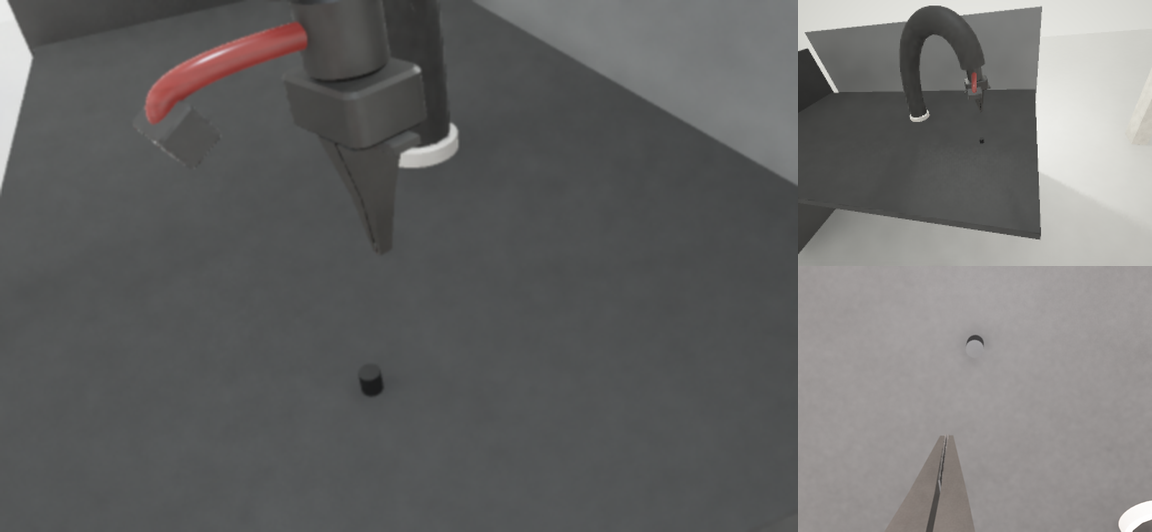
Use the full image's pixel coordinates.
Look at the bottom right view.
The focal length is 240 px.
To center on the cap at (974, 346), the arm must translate right.
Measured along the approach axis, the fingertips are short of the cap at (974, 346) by 10.3 cm.
